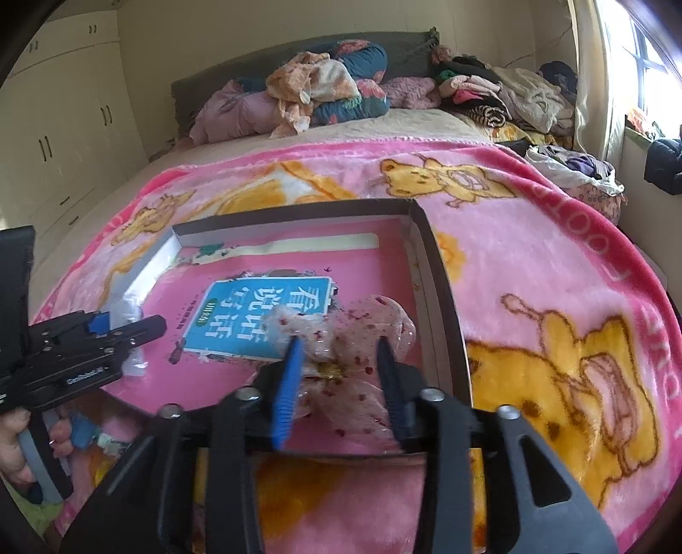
<question>Depth to the spot at pixel column 355, row 501, please.</question>
<answer>Approx. 3.9 inches</answer>
<question>Give the depth of the spot at pixel column 369, row 181 relative to the camera.</question>
<answer>Approx. 15.6 inches</answer>
<question>Who is nearer to the camera, the spot at pixel column 451, row 168 or the spot at pixel column 148, row 393?</question>
<answer>The spot at pixel column 148, row 393</answer>
<question>What's the distance to the spot at pixel column 200, row 258 from the camera position?</question>
<answer>Approx. 11.2 inches</answer>
<question>Range to the spot at pixel column 131, row 339?</question>
<answer>Approx. 5.5 inches</answer>
<question>Measure how far the spot at pixel column 131, row 339 and the spot at pixel column 451, row 168 are from each other.</question>
<answer>Approx. 19.7 inches</answer>
<question>Does the spot at pixel column 374, row 459 lie beyond 2 inches of the camera?</question>
<answer>Yes</answer>
<question>how far apart the spot at pixel column 374, row 459 and the spot at pixel column 369, row 181</question>
<answer>Approx. 15.1 inches</answer>
